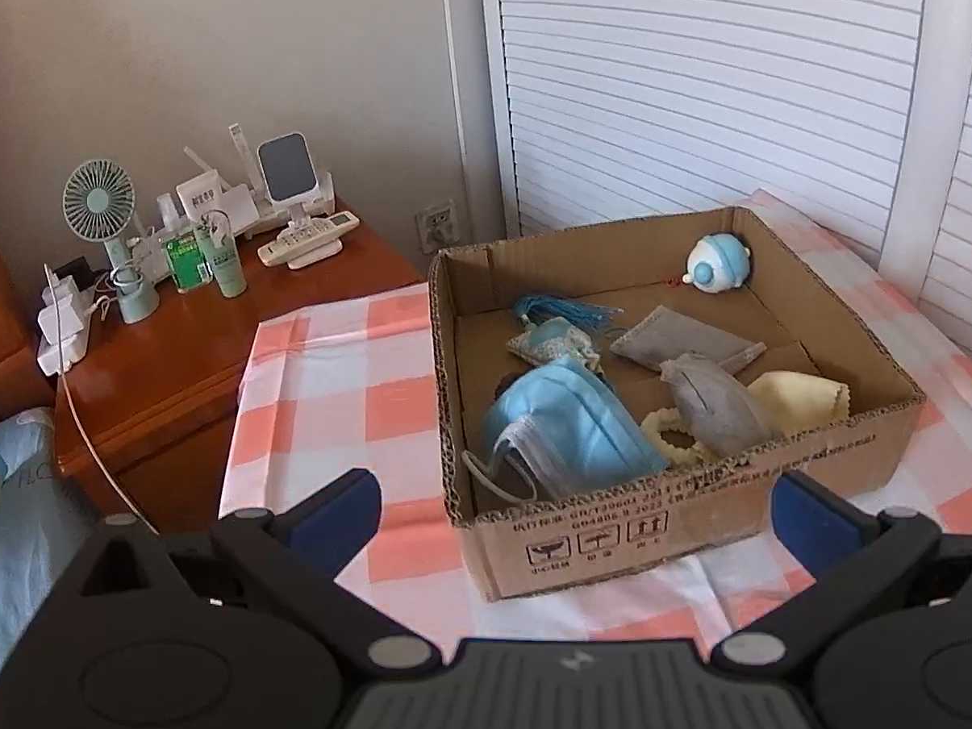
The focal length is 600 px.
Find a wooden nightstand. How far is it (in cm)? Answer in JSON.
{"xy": [155, 386], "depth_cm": 52.3}
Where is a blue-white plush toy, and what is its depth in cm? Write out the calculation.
Position in the image: (719, 259)
Opposite edges: (706, 292), (732, 234)
Apparent size = sqrt((732 - 706)^2 + (292 - 234)^2) = 64 px
Physical size: about 5.1 cm
Depth = focal length * physical size / apparent size = 600 * 5.1 / 64 = 47.8 cm
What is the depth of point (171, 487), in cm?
54.5
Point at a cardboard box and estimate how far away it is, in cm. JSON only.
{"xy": [540, 546], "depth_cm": 26.3}
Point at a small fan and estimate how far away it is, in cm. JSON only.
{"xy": [101, 189], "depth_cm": 54.7}
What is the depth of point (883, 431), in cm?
28.4
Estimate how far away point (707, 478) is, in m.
0.264
